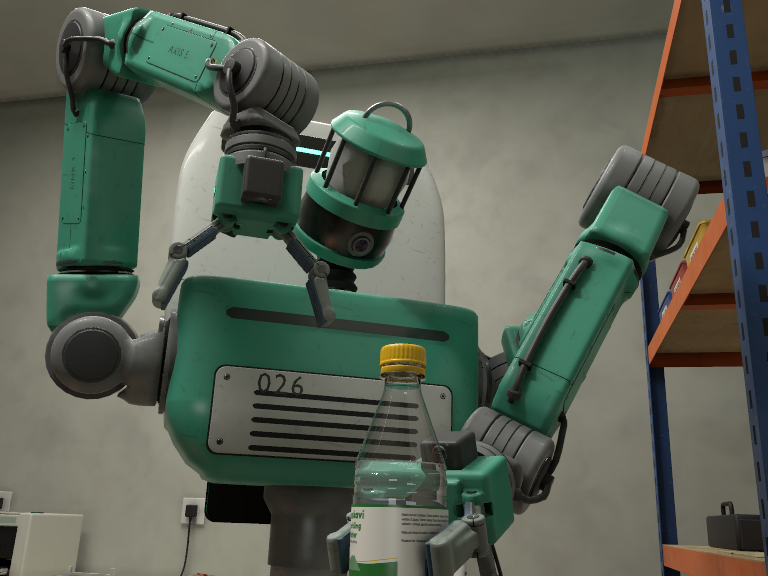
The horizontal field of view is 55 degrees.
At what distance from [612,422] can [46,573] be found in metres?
1.794

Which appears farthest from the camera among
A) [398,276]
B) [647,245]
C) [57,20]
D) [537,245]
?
[57,20]

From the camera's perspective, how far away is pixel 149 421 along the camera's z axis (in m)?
2.569

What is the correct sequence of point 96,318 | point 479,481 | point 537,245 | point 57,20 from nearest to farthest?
point 479,481 → point 96,318 → point 537,245 → point 57,20

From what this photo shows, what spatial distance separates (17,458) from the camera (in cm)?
264.0

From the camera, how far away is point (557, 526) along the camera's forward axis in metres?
2.171

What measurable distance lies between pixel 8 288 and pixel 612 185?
8.958 ft

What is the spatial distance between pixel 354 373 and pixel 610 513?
5.042ft

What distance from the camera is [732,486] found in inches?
82.67

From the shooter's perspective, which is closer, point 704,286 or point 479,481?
point 479,481

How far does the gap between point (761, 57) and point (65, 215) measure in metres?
1.186

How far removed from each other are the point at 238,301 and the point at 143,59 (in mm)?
292

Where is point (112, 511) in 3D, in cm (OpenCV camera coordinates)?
(-92.8, 76.4, 249.7)

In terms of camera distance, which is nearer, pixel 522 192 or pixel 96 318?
pixel 96 318

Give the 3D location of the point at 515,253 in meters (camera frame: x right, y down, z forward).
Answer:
(0.443, -0.116, 2.458)

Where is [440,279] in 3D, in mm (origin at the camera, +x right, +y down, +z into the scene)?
(93, -14, 1201)

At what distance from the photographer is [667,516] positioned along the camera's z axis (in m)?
1.570

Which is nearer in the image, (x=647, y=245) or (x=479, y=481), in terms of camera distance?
(x=479, y=481)

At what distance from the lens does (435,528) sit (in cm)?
44.4

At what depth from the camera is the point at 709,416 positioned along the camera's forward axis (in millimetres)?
2170

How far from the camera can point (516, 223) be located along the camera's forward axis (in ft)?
8.170

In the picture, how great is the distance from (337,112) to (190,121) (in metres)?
0.615

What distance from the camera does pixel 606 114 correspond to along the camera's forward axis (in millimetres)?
2539
